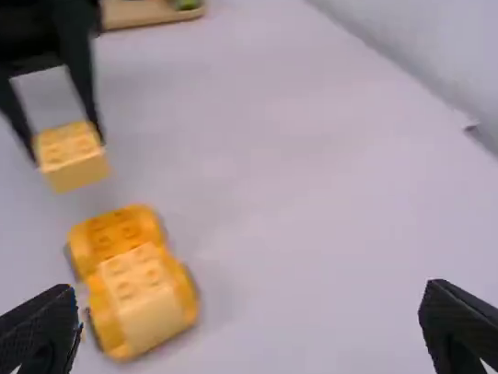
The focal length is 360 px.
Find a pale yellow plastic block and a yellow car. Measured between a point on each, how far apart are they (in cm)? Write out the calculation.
Pale yellow plastic block: pixel (68, 151), depth ≈ 19.8 cm
Yellow car: pixel (142, 301), depth ≈ 19.5 cm
Difference across the image ≈ 9.1 cm
Depth difference = 19.8 − 19.5 = 0.3 cm
Total distance = √(difference across the image² + depth difference²) = √(9.1² + 0.3²) = 9.1 cm
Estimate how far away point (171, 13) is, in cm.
49.8
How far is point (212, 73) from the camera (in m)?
0.430
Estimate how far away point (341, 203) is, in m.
0.311
